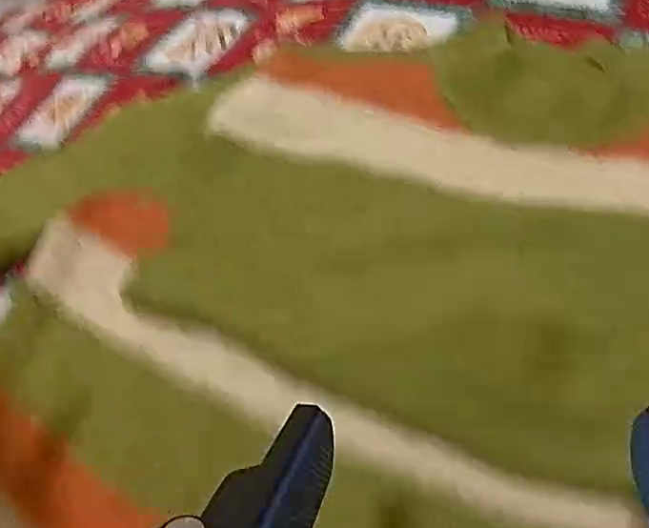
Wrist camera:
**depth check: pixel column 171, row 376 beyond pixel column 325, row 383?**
yep

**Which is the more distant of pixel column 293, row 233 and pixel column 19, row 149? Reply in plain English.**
Of pixel column 293, row 233 and pixel column 19, row 149, the more distant from the viewpoint is pixel column 19, row 149.

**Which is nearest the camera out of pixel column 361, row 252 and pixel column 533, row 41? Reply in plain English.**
Between pixel column 361, row 252 and pixel column 533, row 41, the one that comes first in depth is pixel column 361, row 252.

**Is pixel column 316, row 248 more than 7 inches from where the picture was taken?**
yep

